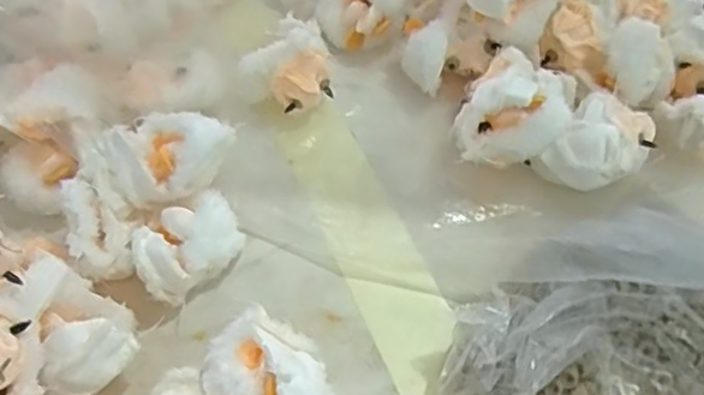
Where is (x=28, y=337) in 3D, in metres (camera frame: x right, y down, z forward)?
(-0.128, 0.055, 0.267)

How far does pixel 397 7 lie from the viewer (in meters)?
0.435

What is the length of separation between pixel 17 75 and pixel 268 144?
0.479 feet

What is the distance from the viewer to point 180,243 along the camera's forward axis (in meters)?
0.340

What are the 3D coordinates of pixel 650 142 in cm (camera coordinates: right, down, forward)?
(16.1, -3.0, 38.1)

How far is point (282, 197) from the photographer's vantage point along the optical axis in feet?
1.277

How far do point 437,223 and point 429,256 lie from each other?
20 mm

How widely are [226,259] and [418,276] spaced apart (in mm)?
100

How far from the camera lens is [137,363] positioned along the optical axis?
333 mm

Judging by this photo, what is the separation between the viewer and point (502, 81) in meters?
0.372

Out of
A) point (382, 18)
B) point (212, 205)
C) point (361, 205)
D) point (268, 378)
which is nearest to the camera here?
point (268, 378)

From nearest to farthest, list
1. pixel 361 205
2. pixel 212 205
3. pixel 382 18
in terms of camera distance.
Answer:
1. pixel 212 205
2. pixel 361 205
3. pixel 382 18

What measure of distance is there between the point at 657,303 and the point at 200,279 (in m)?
0.224

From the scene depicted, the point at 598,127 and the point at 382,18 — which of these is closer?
the point at 598,127

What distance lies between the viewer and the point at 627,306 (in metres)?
0.341

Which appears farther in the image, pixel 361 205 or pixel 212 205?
pixel 361 205

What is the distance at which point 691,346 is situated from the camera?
0.334 m

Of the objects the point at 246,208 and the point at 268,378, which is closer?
the point at 268,378

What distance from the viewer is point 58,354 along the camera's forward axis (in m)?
0.286

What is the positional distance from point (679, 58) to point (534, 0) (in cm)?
9.1

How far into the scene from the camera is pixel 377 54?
0.457 metres

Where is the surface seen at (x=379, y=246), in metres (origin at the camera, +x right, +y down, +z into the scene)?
(0.014, 0.027, 0.372)

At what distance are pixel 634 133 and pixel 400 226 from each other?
0.439ft
